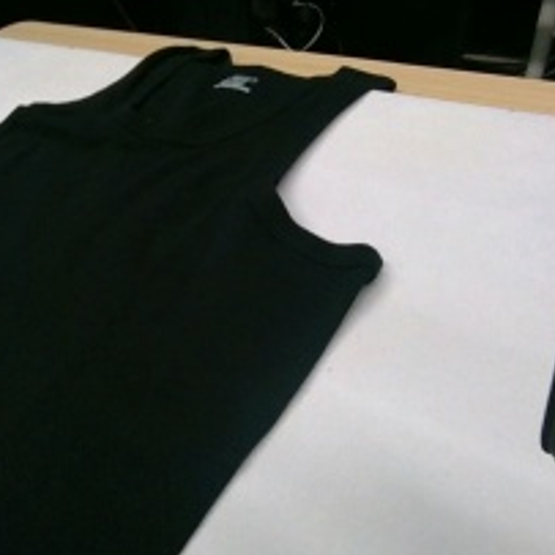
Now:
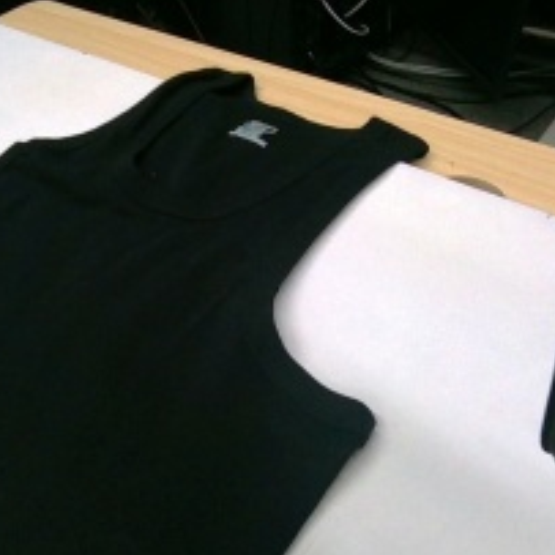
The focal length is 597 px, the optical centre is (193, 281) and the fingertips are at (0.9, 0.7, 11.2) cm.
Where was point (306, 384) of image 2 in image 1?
[315, 243]
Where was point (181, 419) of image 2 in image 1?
[203, 281]
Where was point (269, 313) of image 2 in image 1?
[274, 197]
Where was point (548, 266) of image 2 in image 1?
[514, 143]
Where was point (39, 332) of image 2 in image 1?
[58, 239]
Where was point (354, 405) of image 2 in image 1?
[361, 249]
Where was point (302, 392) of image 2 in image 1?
[312, 249]
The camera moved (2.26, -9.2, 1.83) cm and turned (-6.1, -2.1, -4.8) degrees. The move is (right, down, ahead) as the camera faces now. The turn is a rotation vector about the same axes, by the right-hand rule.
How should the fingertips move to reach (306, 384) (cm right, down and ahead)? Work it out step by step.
In image 1: (315, 243)
Lens distortion: small
With the camera's turn undone = (315, 243) rotated by (6.1, 2.1, 4.8) degrees = (345, 190)
Disparity in y = 190 - 384 = -194 px
Pixels from centre = 190 - 281 = -91 px
Depth = (focal length * move down - pixels from centre * move ahead) / disparity = (597 * (-9.2) - (-91) * 1.83) / (-194) = (-5492.4 - (-166.53)) / (-194) = -5325.87 / (-194) = 27.5 cm
Right of the camera = (x - centre x) * depth / focal length = (306 - 193) * 27.5 / 597 = 5.2 cm
Down from the camera = (y - centre y) * depth / focal length = (384 - 281) * 27.5 / 597 = 4.7 cm
From the fingertips = (right, down, depth) - fingertips = (5.2, 4.7, 27.5) - (0.9, 0.7, 11.2) = (4.3, 4.0, 16.3) cm
Between the fingers? no
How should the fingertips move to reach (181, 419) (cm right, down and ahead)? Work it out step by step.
In image 1: (203, 281)
Lens distortion: small
With the camera's turn undone = (203, 281) rotated by (6.1, 2.1, 4.8) degrees = (228, 219)
Disparity in y = 219 - 419 = -200 px
Pixels from centre = 219 - 281 = -62 px
Depth = (focal length * move down - pixels from centre * move ahead) / disparity = (597 * (-9.2) - (-62) * 1.83) / (-200) = (-5492.4 - (-113.46)) / (-200) = -5378.94 / (-200) = 26.9 cm
Right of the camera = (x - centre x) * depth / focal length = (181 - 193) * 26.9 / 597 = -0.5 cm
Down from the camera = (y - centre y) * depth / focal length = (419 - 281) * 26.9 / 597 = 6.2 cm
From the fingertips = (right, down, depth) - fingertips = (-0.5, 6.2, 26.9) - (0.9, 0.7, 11.2) = (-1.4, 5.5, 15.7) cm
Between the fingers? no
